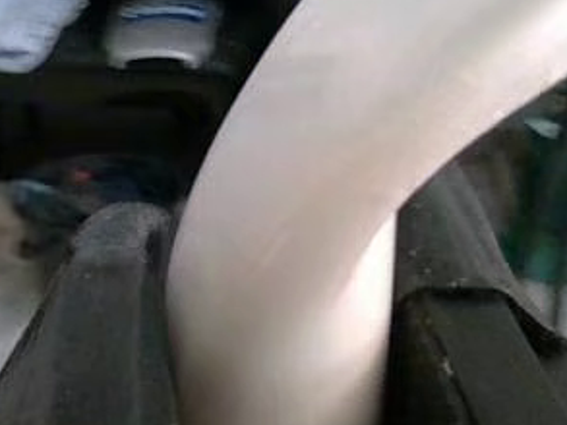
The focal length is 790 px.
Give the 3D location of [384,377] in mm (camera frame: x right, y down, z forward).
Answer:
(9, 15, 71)

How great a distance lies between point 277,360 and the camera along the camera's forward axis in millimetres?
64

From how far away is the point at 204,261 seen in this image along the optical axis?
2.60 inches

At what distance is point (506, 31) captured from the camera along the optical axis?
0.274 feet

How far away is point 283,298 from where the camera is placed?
0.063 metres

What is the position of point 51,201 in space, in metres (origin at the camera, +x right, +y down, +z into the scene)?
(-0.358, -0.017, 1.177)

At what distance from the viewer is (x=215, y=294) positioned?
0.065 meters

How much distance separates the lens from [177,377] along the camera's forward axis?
0.068 m

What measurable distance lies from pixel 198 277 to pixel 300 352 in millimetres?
11

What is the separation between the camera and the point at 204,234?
67 millimetres

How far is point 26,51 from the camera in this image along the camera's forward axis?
47.76 inches

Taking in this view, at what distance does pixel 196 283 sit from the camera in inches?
2.62

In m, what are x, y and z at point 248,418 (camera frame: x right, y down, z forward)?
(-0.003, 0.018, 0.066)
